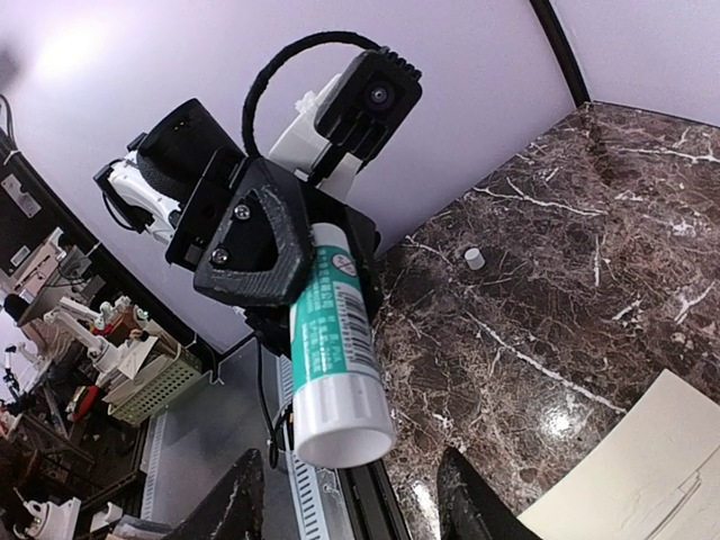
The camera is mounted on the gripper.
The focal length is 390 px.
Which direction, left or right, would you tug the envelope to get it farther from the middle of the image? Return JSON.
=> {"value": "right"}
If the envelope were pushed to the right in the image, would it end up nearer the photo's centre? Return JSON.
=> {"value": "no"}
